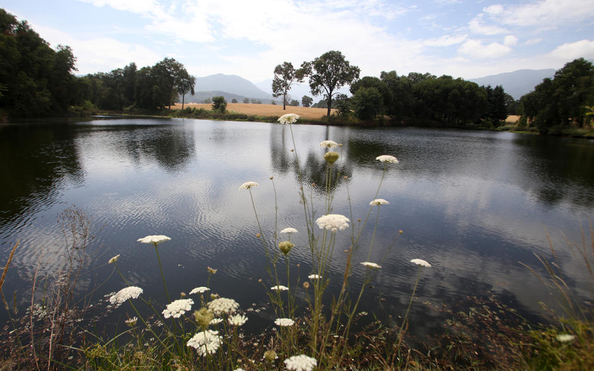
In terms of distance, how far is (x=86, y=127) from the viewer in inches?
1174

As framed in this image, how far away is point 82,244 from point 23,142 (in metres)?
17.6

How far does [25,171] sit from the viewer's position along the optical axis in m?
10.9

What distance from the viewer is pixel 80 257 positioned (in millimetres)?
5125

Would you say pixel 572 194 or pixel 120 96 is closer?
pixel 572 194

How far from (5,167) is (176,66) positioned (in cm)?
6420

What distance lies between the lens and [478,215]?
806 cm

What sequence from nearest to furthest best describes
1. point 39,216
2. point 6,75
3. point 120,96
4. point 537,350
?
point 537,350 < point 39,216 < point 6,75 < point 120,96

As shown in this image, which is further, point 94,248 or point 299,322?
point 94,248

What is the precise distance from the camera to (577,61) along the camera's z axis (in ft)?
126

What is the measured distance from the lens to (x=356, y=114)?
4761cm

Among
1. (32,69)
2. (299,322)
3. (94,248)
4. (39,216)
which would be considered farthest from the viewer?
(32,69)

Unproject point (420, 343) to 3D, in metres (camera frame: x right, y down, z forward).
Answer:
(1.56, 1.99, 3.43)

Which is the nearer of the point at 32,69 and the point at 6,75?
the point at 6,75

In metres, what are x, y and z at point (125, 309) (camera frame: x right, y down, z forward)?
(-2.49, 1.80, 3.95)

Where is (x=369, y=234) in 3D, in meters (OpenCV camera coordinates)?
(1.76, 1.18, 6.58)

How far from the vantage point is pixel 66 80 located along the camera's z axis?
1844 inches

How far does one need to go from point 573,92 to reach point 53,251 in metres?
55.3

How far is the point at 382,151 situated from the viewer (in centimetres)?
1872

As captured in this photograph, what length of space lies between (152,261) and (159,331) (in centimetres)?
205

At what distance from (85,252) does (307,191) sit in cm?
626

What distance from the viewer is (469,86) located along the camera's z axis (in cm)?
5641

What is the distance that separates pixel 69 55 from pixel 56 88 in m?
7.51
